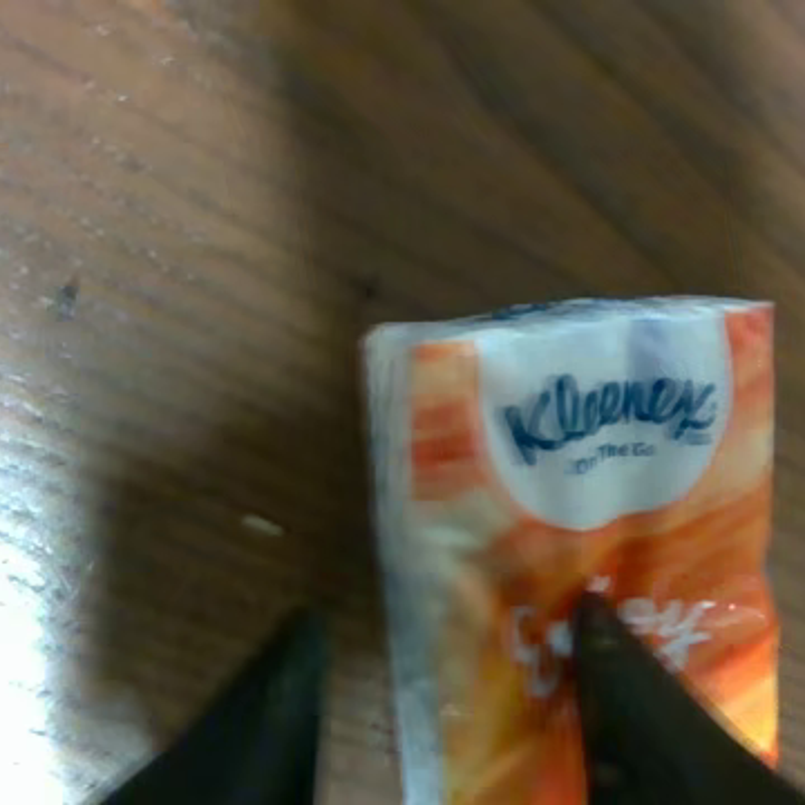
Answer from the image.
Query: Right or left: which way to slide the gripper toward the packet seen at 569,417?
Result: right
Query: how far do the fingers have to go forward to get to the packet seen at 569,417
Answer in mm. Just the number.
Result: 5
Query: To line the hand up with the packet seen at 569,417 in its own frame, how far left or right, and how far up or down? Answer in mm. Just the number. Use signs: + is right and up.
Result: (16, 34)
